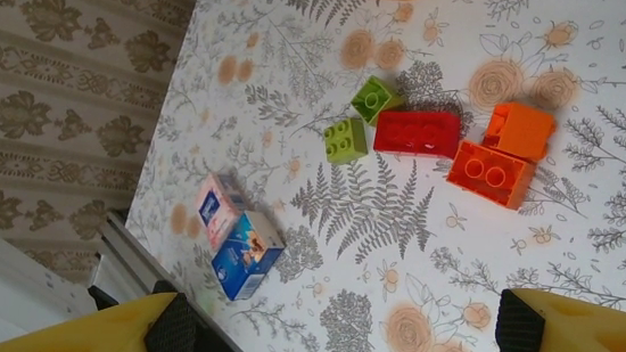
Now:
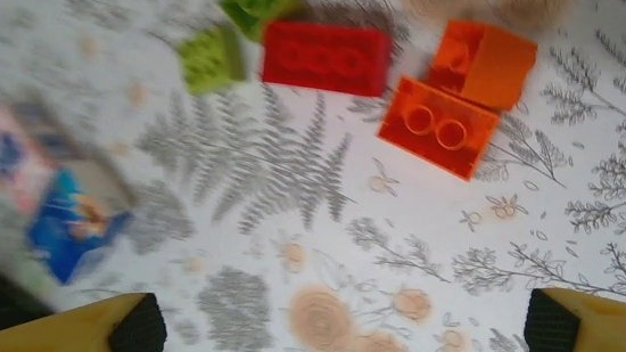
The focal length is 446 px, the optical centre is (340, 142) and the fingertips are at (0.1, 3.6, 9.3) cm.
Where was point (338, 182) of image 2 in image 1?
[424, 222]
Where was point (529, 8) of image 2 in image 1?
[552, 95]
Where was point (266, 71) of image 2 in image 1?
[377, 143]
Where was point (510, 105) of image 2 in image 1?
[539, 157]
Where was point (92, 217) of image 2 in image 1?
[258, 247]
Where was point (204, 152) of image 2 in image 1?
[335, 204]
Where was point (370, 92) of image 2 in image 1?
[444, 155]
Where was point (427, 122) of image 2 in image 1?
[479, 170]
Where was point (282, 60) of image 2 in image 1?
[388, 136]
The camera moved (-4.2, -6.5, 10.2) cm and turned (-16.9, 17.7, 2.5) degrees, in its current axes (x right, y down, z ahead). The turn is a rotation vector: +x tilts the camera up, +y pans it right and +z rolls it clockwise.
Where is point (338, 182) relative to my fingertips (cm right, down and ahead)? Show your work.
In image 1: (424, 222)
Lens distortion: small
With the camera's turn undone = (424, 222) rotated by (16.9, -17.7, -2.5) degrees = (284, 88)
Shift in y = 88 - 182 = -94 px
Pixels from centre = 88 - 142 = -54 px
Depth = (focal length * move down - pixels from centre * move ahead) / shift = (446 * (-6.5) - (-54) * 10.2) / (-94) = (-2899 - (-550.8)) / (-94) = -2348.2 / (-94) = 25.0 cm
Right of the camera = (x - centre x) * depth / focal length = (338 - 340) * 25.0 / 446 = -0.1 cm
Down from the camera = (y - centre y) * depth / focal length = (182 - 142) * 25.0 / 446 = 2.2 cm
Offset = (right, down, depth) - fingertips = (-0.1, 2.2, 25.0) - (0.1, 3.6, 9.3) = (-0.2, -1.4, 15.7) cm
Would the fingertips close on that exact spot? no
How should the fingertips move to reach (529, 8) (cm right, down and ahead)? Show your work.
In image 1: (552, 95)
Lens distortion: small
With the camera's turn undone = (552, 95) rotated by (16.9, -17.7, -2.5) degrees = (404, -43)
Shift in x = 404 - 529 = -125 px
Pixels from centre = 404 - 340 = 64 px
Depth = (focal length * move right - pixels from centre * move ahead) / shift = (446 * (-4.2) - 64 * 10.2) / (-125) = (-1873.2 - 652.8) / (-125) = -2526 / (-125) = 20.2 cm
Right of the camera = (x - centre x) * depth / focal length = (529 - 340) * 20.2 / 446 = 8.6 cm
Down from the camera = (y - centre y) * depth / focal length = (8 - 142) * 20.2 / 446 = -6.1 cm
Offset = (right, down, depth) - fingertips = (8.6, -6.1, 20.2) - (0.1, 3.6, 9.3) = (8.5, -9.7, 10.9) cm
Would the fingertips close on that exact spot? no
